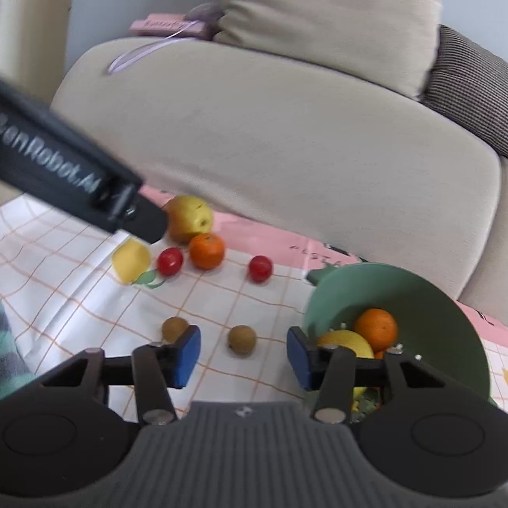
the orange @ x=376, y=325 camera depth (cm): 28.0
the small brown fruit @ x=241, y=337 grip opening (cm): 2.6
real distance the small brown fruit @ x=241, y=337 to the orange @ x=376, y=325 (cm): 14.0
